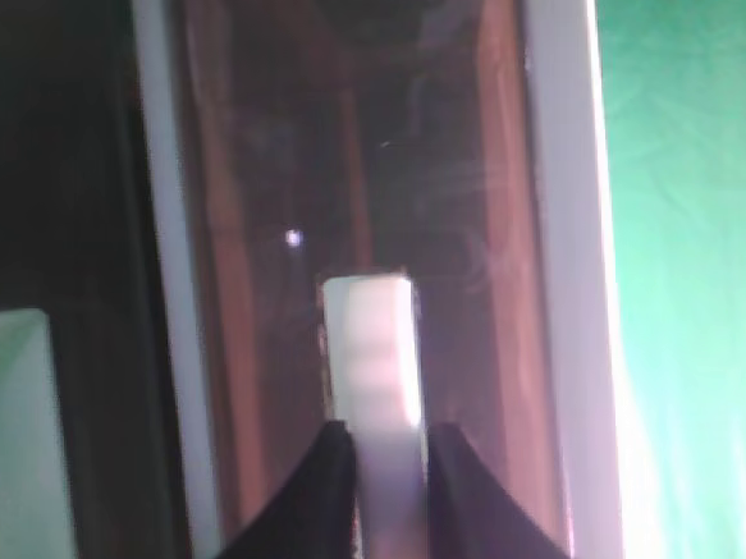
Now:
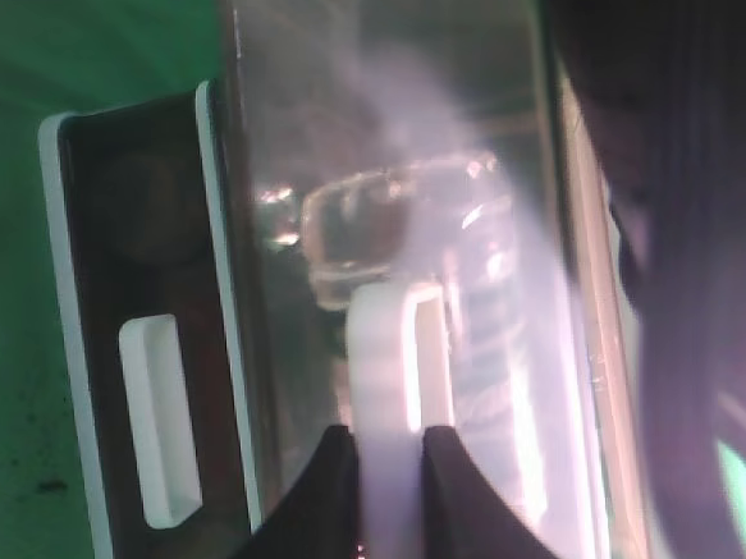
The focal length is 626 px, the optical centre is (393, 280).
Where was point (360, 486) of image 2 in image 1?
on the gripper
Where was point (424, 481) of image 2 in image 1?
on the gripper
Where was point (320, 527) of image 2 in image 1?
on the gripper
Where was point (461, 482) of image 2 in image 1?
on the gripper
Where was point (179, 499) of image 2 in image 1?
out of view
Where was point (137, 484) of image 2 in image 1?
out of view
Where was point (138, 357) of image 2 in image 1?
out of view
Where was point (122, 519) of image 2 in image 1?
out of view
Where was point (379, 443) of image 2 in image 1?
moved
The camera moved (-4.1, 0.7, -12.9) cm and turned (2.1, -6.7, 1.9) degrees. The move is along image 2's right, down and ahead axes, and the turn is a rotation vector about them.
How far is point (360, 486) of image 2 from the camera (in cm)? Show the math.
Match in image 1: it moves with the camera, so can't triangulate
Depth by eye ≈ 10.3 cm
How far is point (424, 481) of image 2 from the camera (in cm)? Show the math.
Match in image 1: it moves with the camera, so can't triangulate
Depth by eye ≈ 10.2 cm
